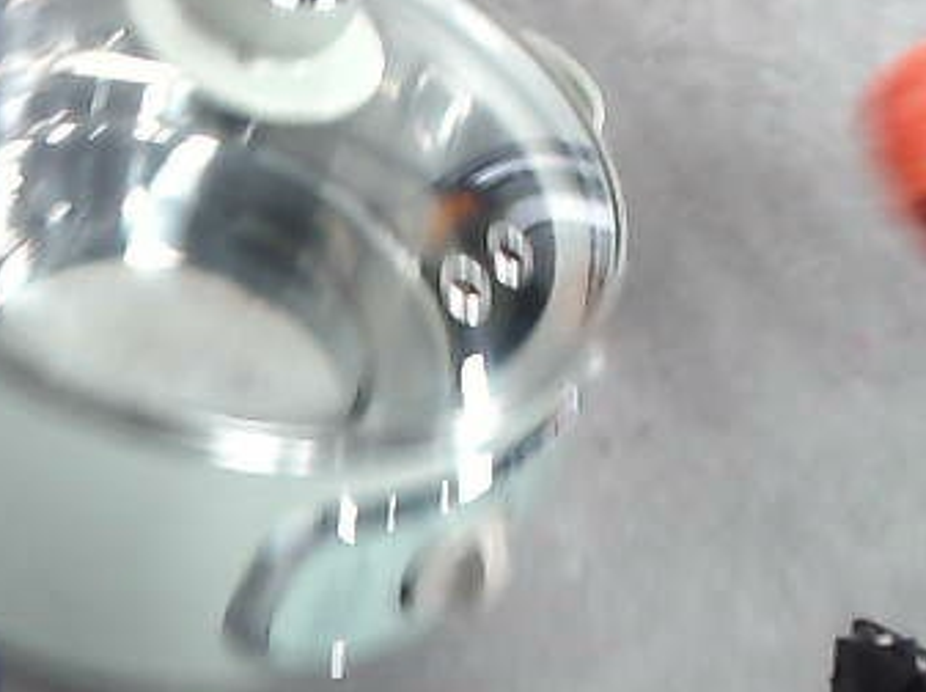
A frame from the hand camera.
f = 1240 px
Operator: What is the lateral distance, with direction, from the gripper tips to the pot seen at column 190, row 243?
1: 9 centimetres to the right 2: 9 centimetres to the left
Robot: 2
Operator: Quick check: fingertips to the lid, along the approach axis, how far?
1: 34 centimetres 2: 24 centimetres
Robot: 1
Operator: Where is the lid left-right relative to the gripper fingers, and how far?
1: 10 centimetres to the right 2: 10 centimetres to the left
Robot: 2
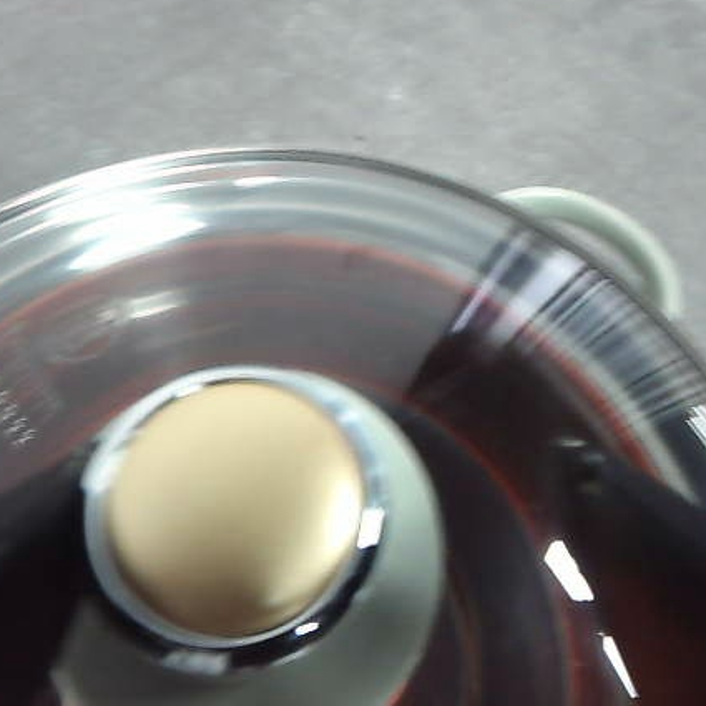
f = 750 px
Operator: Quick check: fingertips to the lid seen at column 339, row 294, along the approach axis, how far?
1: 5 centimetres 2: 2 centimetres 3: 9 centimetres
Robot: 3
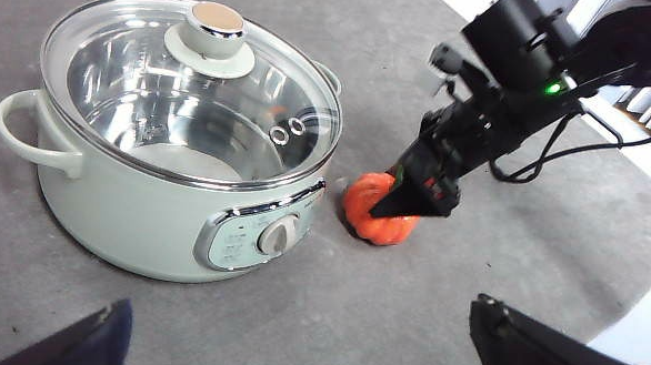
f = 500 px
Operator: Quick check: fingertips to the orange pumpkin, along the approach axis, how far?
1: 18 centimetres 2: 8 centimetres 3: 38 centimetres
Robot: 3
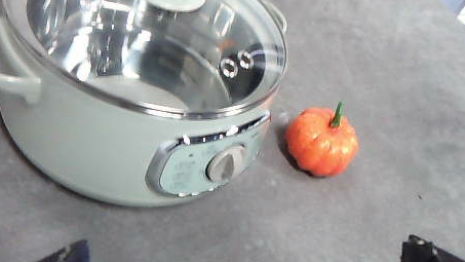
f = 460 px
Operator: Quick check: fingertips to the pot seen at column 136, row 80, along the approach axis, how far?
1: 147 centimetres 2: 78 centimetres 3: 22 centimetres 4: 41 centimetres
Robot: 4
